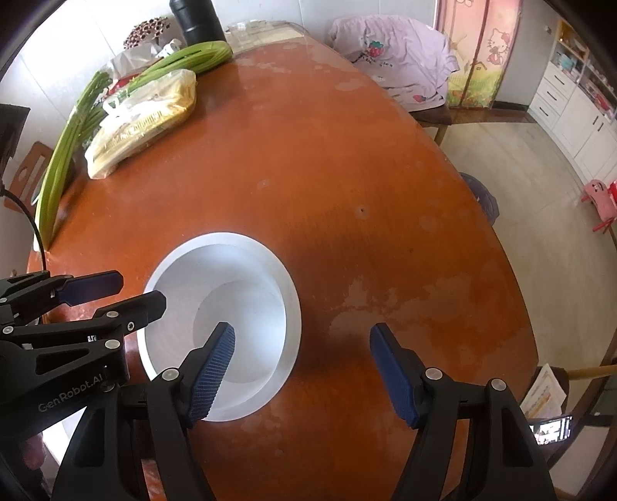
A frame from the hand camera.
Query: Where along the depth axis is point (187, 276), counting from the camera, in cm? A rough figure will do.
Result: Somewhere near 15 centimetres.
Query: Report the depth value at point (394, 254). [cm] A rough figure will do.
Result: It's roughly 18 centimetres from the lens.
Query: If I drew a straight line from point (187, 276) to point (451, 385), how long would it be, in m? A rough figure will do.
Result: They're about 0.16 metres apart.
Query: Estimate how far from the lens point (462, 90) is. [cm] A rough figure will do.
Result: Looks like 111 centimetres.
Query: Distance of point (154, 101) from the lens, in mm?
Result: Close to 249 millimetres.
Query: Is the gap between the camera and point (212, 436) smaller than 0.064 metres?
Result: No
